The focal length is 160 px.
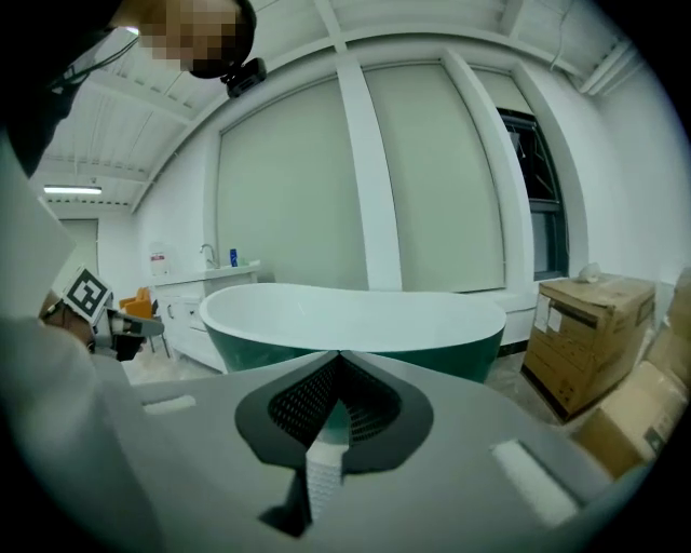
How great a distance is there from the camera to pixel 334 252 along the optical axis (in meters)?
1.13

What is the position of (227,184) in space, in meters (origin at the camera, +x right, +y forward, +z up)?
(-1.196, 1.310, 0.896)

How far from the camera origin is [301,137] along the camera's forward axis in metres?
1.09

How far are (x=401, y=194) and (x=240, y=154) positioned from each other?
5.217 feet

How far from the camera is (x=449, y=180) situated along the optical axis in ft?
2.87

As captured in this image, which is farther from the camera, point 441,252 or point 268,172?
point 268,172

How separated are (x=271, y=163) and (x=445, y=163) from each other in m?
1.35

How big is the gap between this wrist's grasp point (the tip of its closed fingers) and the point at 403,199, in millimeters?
1073

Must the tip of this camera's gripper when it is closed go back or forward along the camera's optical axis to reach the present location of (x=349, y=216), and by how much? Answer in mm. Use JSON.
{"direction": "forward", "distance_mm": 975}

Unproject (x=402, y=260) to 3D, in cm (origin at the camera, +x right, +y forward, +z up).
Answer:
(35.8, 99.9, 7.6)

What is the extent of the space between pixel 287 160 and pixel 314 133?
1.023 feet

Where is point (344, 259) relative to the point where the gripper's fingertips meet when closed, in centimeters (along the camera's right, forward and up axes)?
(0.2, 101.1, 14.3)

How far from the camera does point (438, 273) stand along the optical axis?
3.114 feet

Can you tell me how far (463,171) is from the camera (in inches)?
33.07

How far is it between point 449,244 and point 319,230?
0.89 metres

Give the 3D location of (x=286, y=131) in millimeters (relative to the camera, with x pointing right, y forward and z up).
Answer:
(-517, 1112, 1241)

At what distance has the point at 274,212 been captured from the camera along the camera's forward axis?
120.7 cm

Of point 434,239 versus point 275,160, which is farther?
point 275,160

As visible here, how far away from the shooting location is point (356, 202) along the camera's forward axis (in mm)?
1060

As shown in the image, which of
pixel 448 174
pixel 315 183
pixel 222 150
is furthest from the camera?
pixel 222 150

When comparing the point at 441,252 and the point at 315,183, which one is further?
the point at 315,183

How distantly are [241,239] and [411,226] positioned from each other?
1.40 m

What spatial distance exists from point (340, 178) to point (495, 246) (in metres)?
1.15

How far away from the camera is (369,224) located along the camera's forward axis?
926 mm

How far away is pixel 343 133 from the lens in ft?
3.33

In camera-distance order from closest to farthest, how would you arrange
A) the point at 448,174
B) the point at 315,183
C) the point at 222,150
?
the point at 448,174 < the point at 315,183 < the point at 222,150

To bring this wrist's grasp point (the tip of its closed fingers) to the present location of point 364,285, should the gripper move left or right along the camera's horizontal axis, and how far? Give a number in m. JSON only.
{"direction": "right", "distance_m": 0.134}
